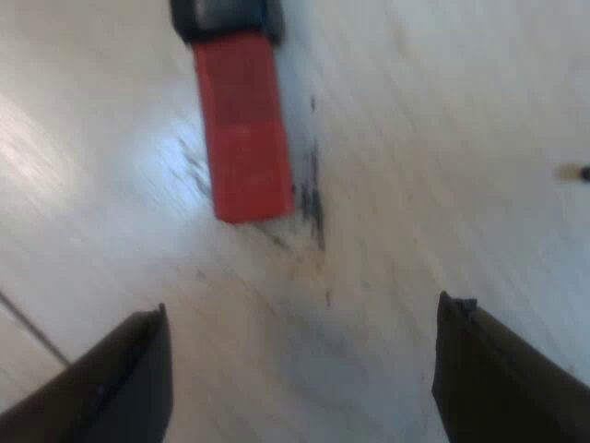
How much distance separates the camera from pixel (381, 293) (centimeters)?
19.4 centimeters
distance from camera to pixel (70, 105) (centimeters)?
17.5 centimeters
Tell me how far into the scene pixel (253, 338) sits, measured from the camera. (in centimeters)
19.2 centimeters
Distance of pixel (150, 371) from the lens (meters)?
0.098 meters
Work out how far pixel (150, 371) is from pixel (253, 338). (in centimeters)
9.5 centimeters
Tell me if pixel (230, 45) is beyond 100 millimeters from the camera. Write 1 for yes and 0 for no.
1
